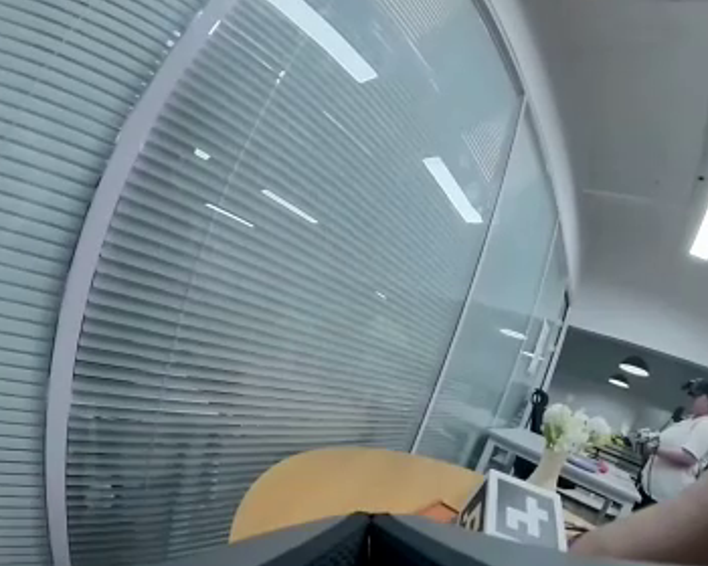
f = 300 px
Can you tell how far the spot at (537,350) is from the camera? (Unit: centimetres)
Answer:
around 237.6 cm
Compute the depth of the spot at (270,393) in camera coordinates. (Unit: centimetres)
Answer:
around 61.1 cm
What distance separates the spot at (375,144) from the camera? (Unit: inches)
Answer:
around 29.0 in
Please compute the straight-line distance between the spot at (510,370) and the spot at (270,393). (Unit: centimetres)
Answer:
around 180.1 cm
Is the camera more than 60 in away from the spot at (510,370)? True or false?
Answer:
true
